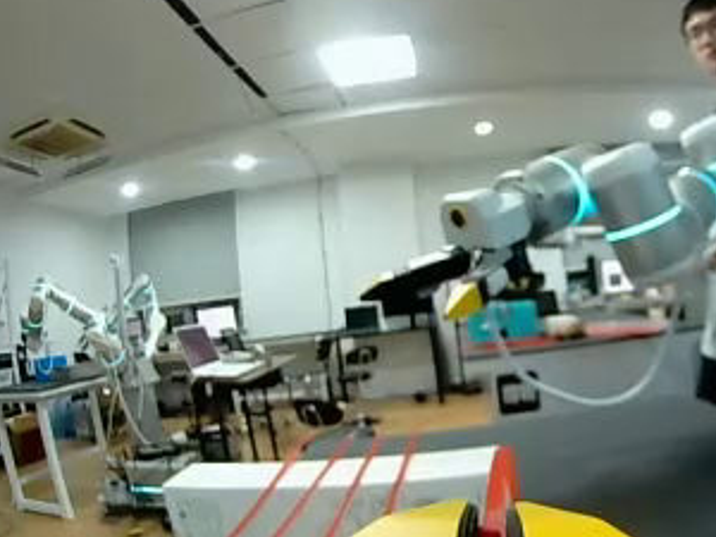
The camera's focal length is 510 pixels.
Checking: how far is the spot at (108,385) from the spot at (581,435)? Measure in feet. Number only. 9
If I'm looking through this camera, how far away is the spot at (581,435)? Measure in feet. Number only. 2
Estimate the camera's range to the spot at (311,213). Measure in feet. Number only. 18
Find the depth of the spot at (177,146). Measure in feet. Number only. 14
